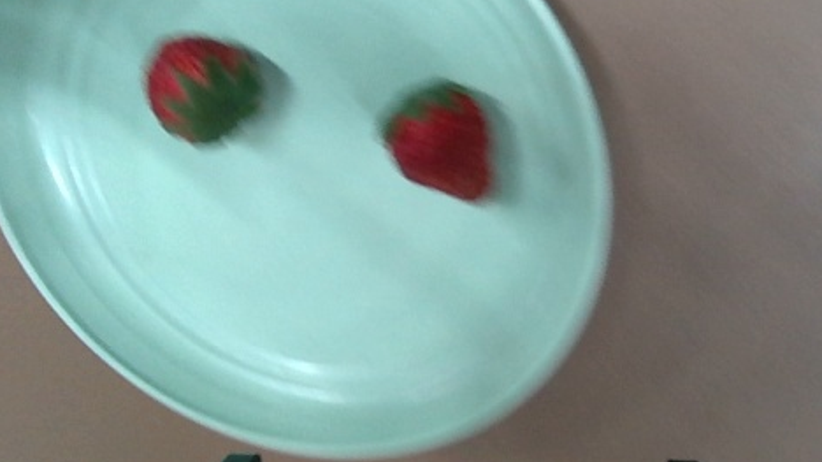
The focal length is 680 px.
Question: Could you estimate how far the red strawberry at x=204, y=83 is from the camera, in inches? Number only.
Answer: 7

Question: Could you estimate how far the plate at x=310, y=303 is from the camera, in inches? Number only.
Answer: 10

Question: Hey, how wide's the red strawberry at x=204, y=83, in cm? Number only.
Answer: 3

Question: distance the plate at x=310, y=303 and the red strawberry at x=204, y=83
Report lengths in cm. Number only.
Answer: 9

